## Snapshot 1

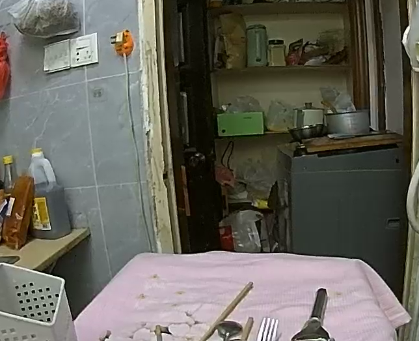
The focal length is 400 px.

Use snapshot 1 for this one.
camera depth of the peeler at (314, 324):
0.52m
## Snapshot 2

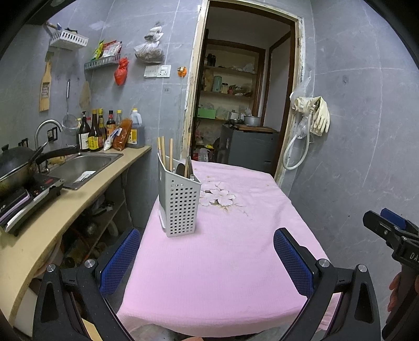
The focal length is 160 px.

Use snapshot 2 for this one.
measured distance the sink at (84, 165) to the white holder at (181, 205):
0.84m
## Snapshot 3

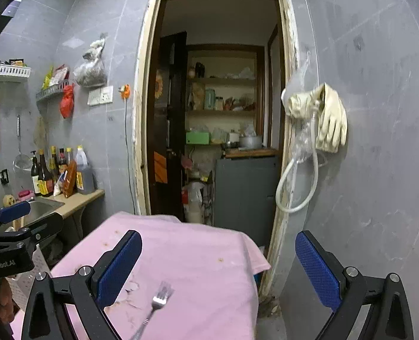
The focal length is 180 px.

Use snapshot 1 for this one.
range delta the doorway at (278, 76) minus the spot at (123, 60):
1.27m
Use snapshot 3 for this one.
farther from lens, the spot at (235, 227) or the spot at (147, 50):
the spot at (235, 227)
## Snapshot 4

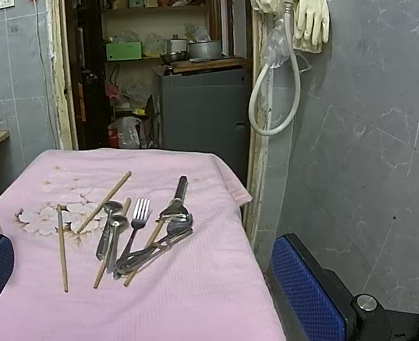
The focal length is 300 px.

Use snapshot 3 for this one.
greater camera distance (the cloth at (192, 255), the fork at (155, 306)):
the cloth
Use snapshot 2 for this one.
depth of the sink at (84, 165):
0.77m
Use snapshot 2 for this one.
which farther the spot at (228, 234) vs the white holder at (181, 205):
the spot at (228, 234)
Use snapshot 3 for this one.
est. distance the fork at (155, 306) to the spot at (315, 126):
0.71m
